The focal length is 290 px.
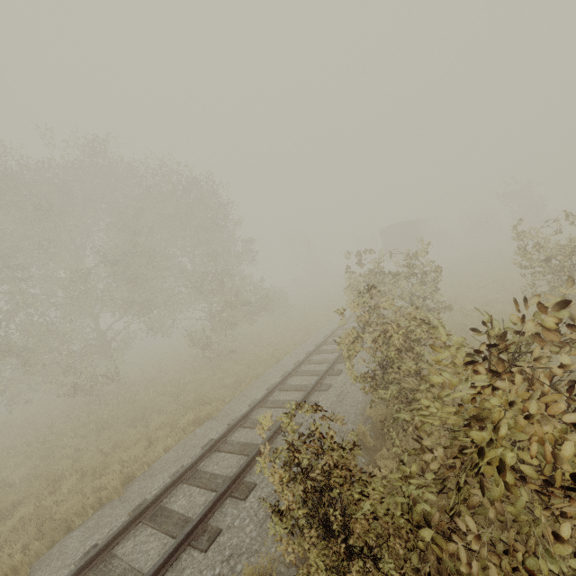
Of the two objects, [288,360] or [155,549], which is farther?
[288,360]

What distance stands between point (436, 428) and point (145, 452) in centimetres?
861

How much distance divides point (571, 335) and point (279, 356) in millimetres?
12685

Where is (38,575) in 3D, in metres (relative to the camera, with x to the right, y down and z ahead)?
(-4.78, 5.50, 5.51)

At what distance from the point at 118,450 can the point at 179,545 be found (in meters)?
6.70

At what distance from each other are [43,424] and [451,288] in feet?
82.2

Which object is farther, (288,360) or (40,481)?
(288,360)

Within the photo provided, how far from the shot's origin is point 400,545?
310 centimetres

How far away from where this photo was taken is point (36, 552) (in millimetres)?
6277

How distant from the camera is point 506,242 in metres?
30.8

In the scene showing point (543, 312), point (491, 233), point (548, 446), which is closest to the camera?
point (548, 446)

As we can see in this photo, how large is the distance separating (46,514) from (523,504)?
1028 centimetres

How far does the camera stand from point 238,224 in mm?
21391

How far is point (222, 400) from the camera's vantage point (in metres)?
11.9

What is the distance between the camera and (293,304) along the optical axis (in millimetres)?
29172

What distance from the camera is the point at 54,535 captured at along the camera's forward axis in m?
6.63

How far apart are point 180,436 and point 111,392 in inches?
320

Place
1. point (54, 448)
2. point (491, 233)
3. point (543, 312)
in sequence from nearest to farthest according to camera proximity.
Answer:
point (543, 312), point (54, 448), point (491, 233)

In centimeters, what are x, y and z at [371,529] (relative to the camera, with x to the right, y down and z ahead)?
(99, 288, 343)

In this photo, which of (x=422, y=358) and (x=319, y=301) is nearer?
(x=422, y=358)

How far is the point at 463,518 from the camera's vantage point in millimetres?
3277

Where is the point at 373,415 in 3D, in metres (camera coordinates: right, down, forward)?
(2.24, 3.31, 7.50)

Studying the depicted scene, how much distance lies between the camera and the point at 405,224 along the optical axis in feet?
96.2
